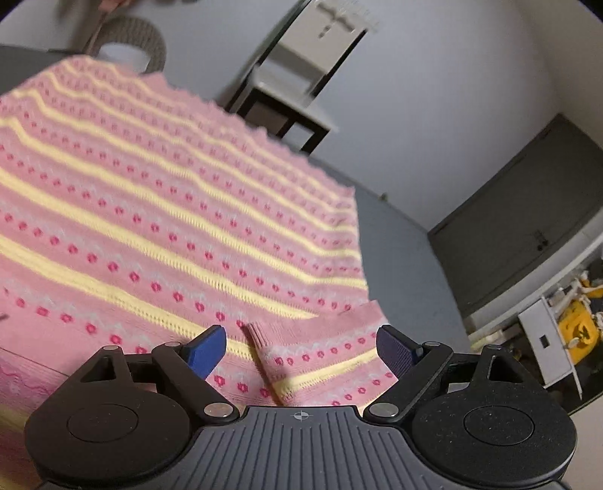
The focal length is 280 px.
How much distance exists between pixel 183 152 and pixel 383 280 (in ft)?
1.054

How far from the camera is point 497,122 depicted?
5.218 feet

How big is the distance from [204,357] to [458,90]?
79.26 inches

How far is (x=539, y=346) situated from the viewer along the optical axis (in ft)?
3.887

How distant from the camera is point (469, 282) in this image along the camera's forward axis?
2.039m

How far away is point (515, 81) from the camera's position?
1.302 metres

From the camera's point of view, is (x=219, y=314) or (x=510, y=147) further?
(x=510, y=147)

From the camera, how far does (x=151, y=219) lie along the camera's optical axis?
206mm

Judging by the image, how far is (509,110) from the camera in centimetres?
150.1

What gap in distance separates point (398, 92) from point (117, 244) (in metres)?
1.716

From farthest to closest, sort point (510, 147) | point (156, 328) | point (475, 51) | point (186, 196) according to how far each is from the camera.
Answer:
1. point (510, 147)
2. point (475, 51)
3. point (186, 196)
4. point (156, 328)

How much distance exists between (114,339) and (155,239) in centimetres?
9.0

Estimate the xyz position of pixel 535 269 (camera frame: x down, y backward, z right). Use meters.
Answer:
(0.064, -1.587, 1.727)

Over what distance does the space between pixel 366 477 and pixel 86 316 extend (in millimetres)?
165

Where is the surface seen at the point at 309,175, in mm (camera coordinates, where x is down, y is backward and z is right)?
(-130, -421, 10)

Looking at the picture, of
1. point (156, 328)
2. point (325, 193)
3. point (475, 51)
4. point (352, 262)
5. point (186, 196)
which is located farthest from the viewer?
point (475, 51)

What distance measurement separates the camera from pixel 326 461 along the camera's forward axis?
0.045 metres

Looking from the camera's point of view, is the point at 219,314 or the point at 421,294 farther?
the point at 421,294

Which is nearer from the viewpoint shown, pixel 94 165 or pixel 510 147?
pixel 94 165

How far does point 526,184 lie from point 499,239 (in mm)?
564

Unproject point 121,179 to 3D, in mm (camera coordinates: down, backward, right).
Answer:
(-72, -207, -161)

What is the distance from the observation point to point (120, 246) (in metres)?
0.172

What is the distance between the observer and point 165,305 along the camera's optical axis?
169 mm
